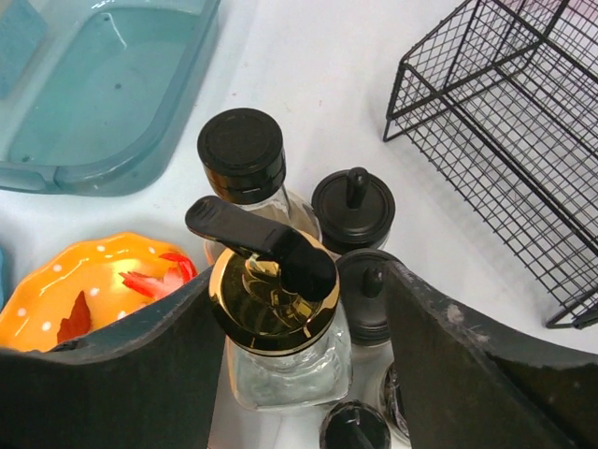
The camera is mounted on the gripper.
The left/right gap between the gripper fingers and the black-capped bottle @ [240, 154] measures 23 millimetres left.
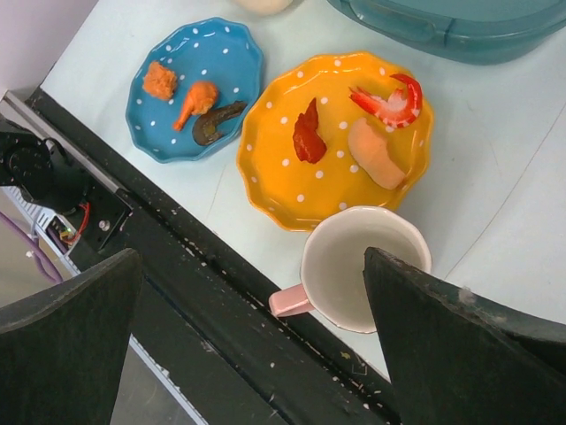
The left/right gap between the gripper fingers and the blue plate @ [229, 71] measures 30 millimetres left.
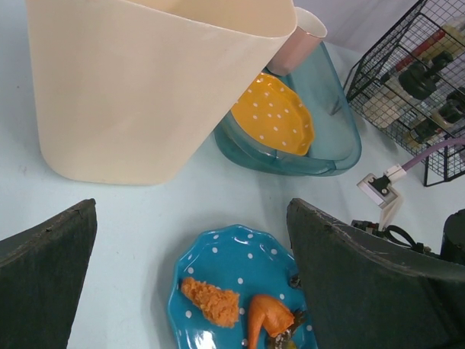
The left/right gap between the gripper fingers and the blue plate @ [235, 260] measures 55 millimetres right.
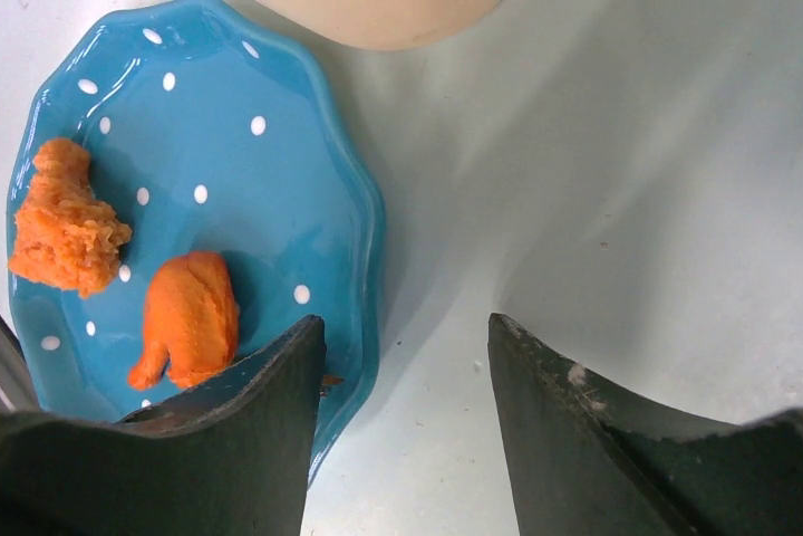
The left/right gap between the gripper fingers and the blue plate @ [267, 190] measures 52 millimetres left.
